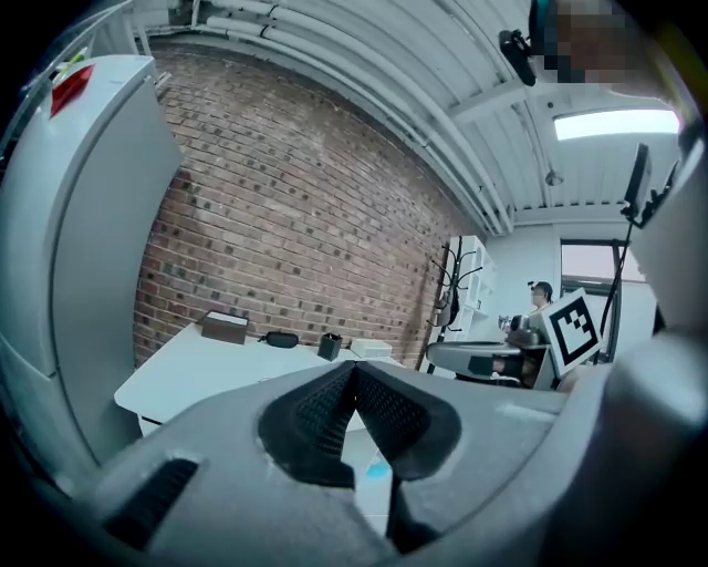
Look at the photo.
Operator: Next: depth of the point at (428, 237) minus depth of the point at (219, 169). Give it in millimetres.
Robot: Depth difference is 844 mm.
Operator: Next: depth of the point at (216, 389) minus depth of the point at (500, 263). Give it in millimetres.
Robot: Depth difference is -1693 mm.
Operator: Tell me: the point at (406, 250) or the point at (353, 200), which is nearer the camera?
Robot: The point at (353, 200) is the nearer one.
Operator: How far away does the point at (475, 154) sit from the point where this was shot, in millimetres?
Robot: Roughly 1092 mm from the viewpoint.
